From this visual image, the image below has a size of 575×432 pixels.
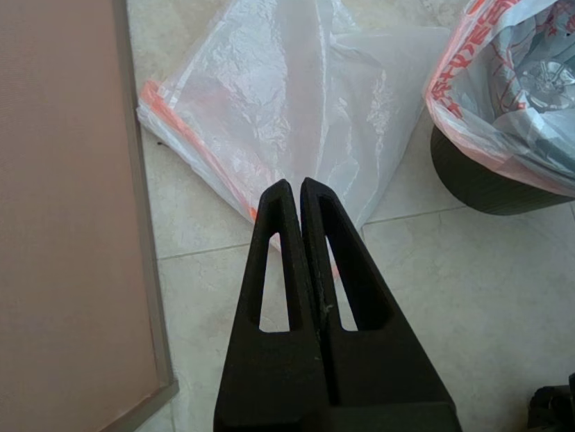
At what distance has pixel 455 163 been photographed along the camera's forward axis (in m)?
0.603

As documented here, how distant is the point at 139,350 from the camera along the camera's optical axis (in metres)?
0.517

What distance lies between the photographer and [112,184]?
1.761 ft

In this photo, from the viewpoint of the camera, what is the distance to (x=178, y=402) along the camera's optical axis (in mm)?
612

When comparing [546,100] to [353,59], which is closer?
[546,100]

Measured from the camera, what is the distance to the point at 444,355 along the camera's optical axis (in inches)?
25.08

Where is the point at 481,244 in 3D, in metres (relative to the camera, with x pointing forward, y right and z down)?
(0.663, 0.278, 0.041)

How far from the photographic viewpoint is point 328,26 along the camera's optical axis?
656mm

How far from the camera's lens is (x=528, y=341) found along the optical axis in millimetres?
644

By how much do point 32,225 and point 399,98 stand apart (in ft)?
1.712

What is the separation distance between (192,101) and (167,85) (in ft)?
0.139

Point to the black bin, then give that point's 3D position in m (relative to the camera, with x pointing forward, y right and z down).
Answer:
[474,181], at (0.595, 0.241, -0.044)

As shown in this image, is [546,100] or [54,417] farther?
[546,100]

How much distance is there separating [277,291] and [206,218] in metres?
0.155

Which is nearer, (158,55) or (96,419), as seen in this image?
(96,419)

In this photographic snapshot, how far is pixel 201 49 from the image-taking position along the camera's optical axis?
2.138ft

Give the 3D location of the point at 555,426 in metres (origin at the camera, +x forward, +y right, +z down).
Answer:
(0.524, 0.305, 0.240)

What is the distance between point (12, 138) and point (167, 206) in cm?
32.3
